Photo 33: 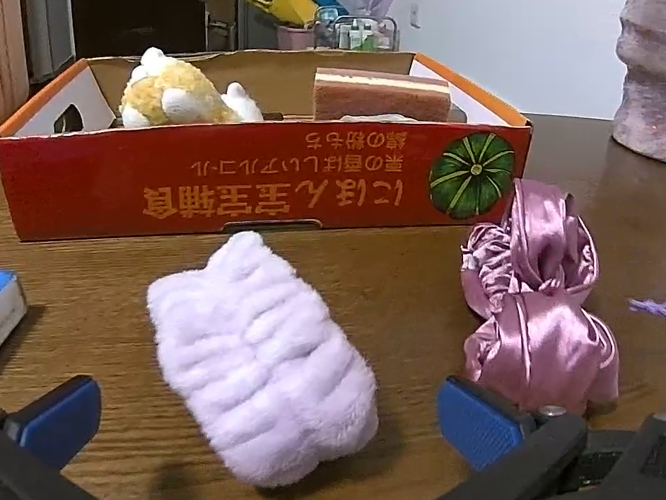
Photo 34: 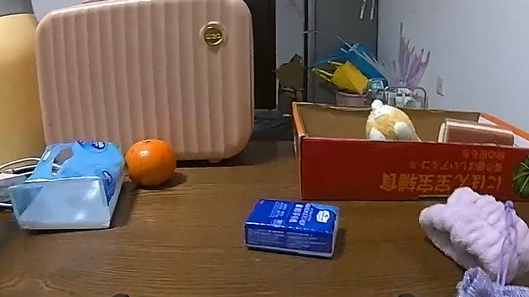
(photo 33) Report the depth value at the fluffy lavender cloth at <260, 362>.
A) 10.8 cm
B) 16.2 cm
B
